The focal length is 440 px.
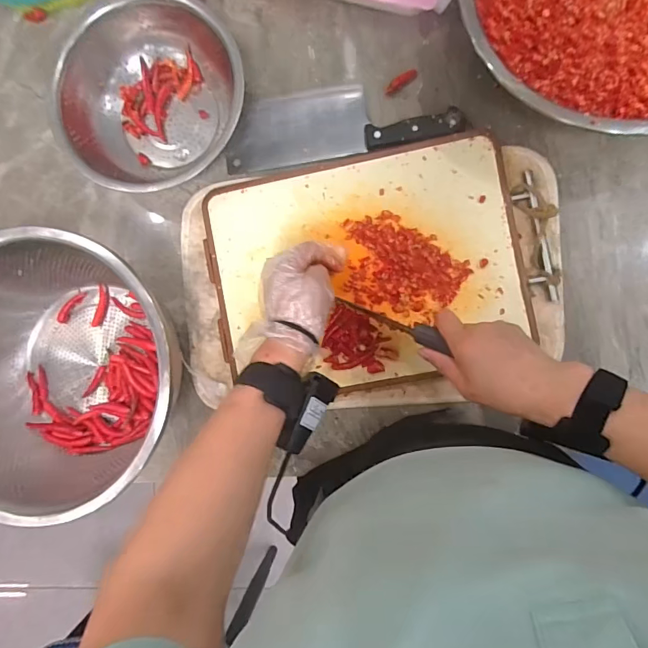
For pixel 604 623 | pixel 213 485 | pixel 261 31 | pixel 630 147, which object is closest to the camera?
pixel 604 623

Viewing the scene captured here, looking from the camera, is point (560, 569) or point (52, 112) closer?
point (560, 569)

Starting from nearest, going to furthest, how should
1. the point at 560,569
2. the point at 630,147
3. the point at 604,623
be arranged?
the point at 604,623 < the point at 560,569 < the point at 630,147

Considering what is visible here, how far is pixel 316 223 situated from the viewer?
50.6 cm

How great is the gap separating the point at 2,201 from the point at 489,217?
601 mm

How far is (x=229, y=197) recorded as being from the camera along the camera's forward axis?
1.696 ft

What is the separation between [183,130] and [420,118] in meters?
0.287

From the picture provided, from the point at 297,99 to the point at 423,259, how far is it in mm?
247

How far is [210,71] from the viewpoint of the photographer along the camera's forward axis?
52.7cm

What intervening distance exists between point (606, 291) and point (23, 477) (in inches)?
27.12

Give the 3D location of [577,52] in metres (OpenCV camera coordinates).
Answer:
(0.237, -0.254, 0.412)

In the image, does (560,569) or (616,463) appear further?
(616,463)

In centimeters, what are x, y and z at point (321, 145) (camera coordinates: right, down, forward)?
(-0.3, -21.2, 52.1)

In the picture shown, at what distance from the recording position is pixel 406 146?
502 mm

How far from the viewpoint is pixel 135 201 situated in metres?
0.555

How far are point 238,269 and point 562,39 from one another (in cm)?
39.7

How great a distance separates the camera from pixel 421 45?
512mm

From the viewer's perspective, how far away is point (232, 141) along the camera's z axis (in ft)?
1.756

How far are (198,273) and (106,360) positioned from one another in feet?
0.518

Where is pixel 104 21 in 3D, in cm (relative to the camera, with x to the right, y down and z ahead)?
(-24.2, -33.3, 48.6)

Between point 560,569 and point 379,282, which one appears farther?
point 379,282

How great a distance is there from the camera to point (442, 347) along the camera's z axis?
397mm

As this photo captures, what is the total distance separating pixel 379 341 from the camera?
0.497 m
